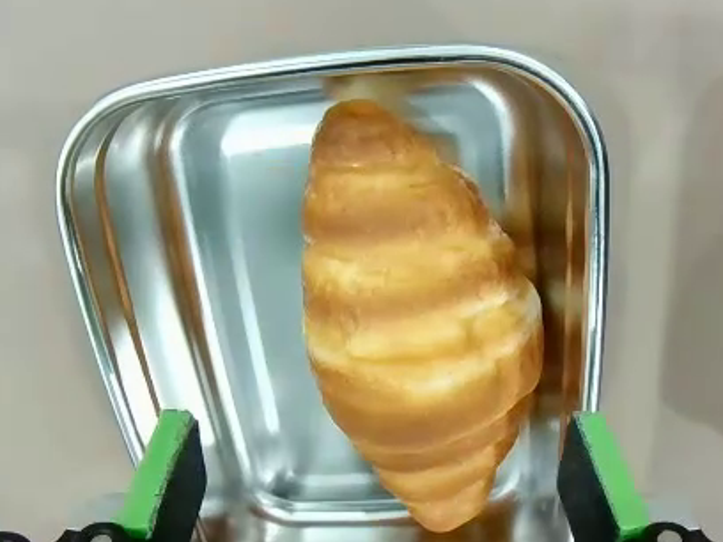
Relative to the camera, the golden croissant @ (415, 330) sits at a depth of 16 cm.
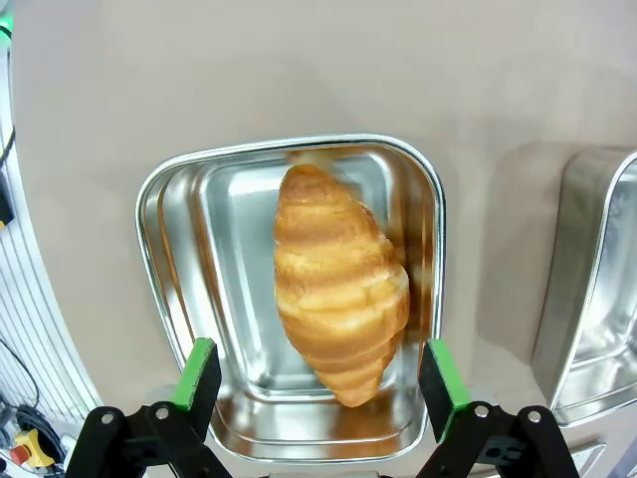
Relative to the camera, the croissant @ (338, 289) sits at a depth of 16 cm.
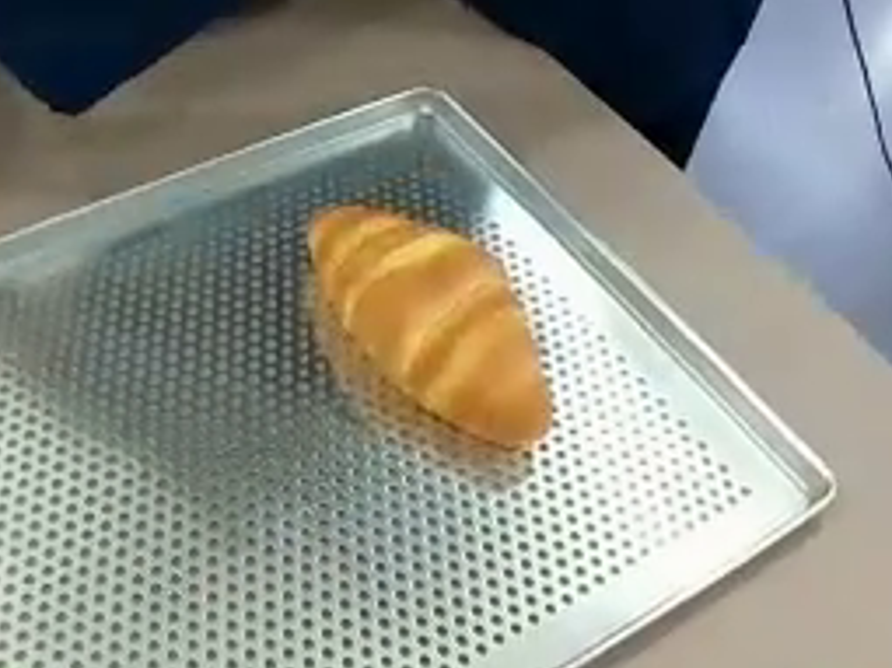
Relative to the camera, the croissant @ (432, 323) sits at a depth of 51 cm.
